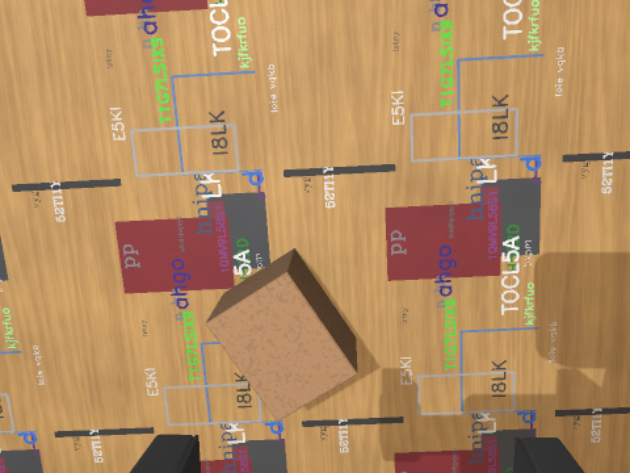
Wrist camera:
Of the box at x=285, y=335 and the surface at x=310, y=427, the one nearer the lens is the box at x=285, y=335.
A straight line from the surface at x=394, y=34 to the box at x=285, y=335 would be 17.3 centimetres long.
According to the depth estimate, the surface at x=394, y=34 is 33.3 centimetres from the camera.
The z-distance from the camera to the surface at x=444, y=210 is 35.4 centimetres.
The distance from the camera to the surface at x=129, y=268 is 37.0 centimetres.
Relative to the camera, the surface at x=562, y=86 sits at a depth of 33.5 centimetres.
